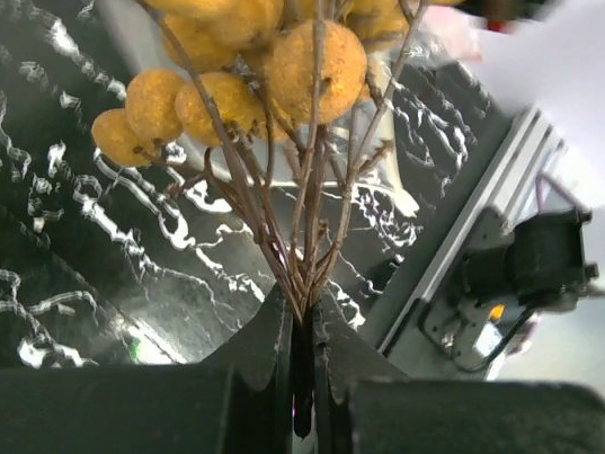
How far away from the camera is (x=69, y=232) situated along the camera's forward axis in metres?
0.326

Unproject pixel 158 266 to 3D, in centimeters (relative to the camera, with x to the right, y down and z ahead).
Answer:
(-11.4, 3.1, 34.9)

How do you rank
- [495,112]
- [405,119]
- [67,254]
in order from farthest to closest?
1. [495,112]
2. [405,119]
3. [67,254]

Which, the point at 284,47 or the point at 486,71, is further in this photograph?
the point at 486,71

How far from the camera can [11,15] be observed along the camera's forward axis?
0.347 metres

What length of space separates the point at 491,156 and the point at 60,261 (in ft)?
1.703

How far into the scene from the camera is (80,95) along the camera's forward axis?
35.5 centimetres

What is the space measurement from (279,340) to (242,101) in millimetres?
67

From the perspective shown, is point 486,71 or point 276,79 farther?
point 486,71

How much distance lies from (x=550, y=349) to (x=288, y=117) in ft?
1.839

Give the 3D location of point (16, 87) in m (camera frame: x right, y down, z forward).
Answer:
(-0.215, -0.105, 0.335)

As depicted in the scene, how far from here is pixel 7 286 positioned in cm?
30.0

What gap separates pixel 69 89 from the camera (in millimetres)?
352

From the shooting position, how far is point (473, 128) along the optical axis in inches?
22.65

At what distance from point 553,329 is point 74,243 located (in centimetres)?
55.7

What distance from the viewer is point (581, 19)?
1.752 feet

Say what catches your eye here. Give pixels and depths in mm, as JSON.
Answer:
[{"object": "tan grapes", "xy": [308, 68], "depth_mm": 108}]

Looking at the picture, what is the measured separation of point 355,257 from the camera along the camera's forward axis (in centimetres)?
43.8
